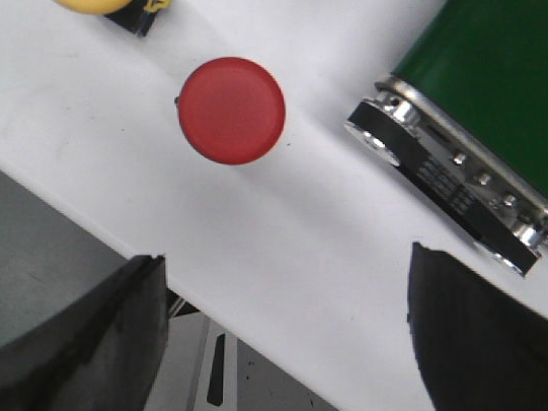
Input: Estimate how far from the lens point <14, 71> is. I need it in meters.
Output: 0.238 meters
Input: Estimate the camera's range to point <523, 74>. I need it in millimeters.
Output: 191 millimeters
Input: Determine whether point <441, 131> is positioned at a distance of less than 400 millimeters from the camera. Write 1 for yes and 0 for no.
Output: 1
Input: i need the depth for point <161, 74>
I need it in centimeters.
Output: 24.5 centimeters
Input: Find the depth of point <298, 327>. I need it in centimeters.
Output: 28.1 centimeters
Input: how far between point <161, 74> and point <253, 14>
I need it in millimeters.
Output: 54 millimeters
